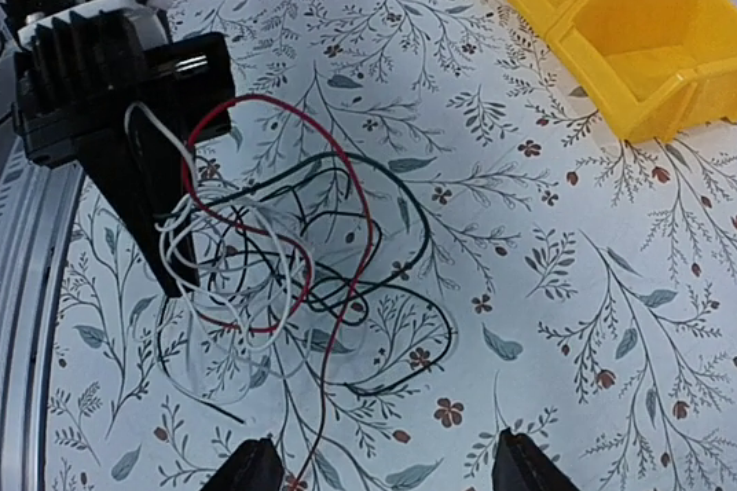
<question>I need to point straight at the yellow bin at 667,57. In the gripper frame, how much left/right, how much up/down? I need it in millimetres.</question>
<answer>280 mm to the right, 70 mm up</answer>
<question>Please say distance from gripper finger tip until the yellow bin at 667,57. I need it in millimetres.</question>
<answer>448 mm</answer>
